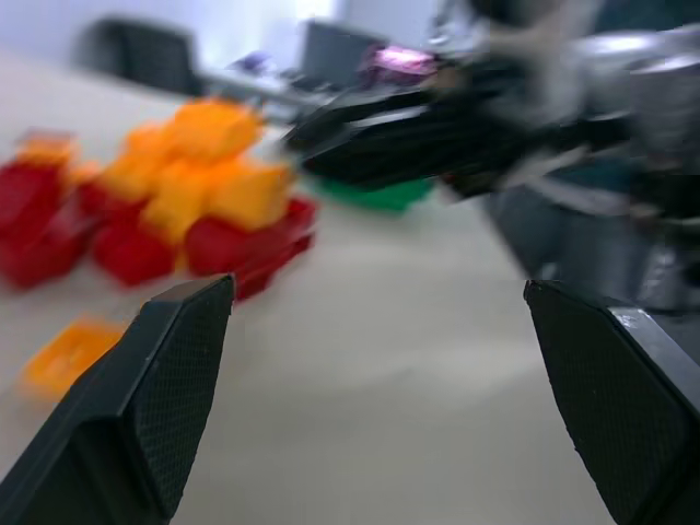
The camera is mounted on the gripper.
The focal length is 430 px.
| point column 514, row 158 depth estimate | 19.5 centimeters |
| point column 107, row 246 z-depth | 24.4 centimeters |
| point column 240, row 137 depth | 27.7 centimeters |
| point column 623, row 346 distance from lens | 6.8 centimeters |
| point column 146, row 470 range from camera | 6.0 centimeters |
